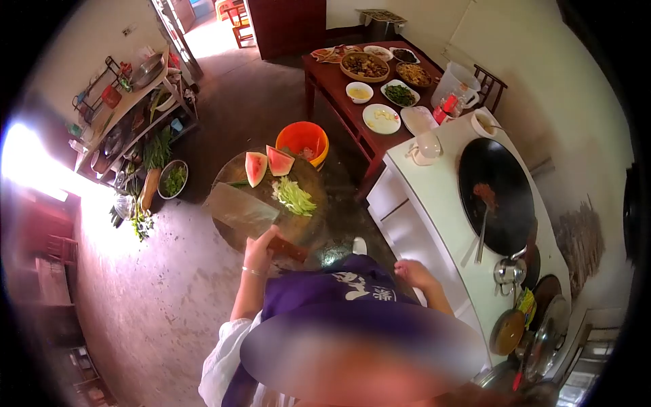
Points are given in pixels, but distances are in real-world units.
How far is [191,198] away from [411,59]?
1.936m

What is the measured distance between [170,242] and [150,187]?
1.792ft

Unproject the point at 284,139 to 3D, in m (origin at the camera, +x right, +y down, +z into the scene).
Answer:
(-0.227, -0.454, 1.176)

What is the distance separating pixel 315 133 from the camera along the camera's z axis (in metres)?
1.155

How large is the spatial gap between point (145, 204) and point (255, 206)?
175.9 cm

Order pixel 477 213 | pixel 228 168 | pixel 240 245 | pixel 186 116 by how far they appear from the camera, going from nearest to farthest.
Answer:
pixel 240 245 < pixel 228 168 < pixel 477 213 < pixel 186 116

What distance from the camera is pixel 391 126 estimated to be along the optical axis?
836 millimetres

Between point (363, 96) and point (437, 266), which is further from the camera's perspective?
point (363, 96)

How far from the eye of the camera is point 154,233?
1441mm

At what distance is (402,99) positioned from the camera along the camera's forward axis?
0.873 m

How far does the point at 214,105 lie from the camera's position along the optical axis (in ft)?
5.119

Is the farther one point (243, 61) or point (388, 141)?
point (243, 61)

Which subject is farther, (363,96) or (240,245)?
(363,96)

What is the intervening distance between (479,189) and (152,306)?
258.4 cm

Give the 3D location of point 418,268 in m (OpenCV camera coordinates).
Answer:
(0.264, 0.144, 0.515)

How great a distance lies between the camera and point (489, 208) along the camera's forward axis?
0.726 metres

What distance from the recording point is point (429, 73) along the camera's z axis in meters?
0.947

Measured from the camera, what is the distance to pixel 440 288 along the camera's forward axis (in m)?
0.442

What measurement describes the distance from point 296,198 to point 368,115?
54.5cm

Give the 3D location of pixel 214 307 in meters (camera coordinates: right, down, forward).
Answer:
(-0.829, 0.705, 1.339)

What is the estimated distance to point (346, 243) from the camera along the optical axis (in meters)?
1.457

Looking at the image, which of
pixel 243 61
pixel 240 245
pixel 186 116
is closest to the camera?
pixel 240 245

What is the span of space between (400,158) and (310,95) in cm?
85.0
